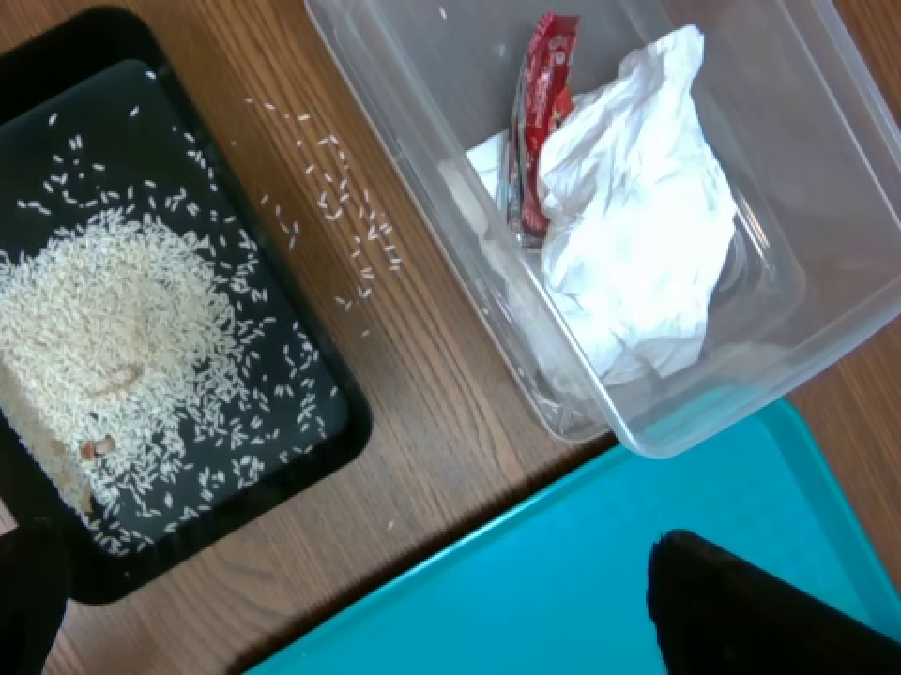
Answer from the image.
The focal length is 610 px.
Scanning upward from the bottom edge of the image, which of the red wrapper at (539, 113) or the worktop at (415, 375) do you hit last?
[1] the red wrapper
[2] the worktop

1

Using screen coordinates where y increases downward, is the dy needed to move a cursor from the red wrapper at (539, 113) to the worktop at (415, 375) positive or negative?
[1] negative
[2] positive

2

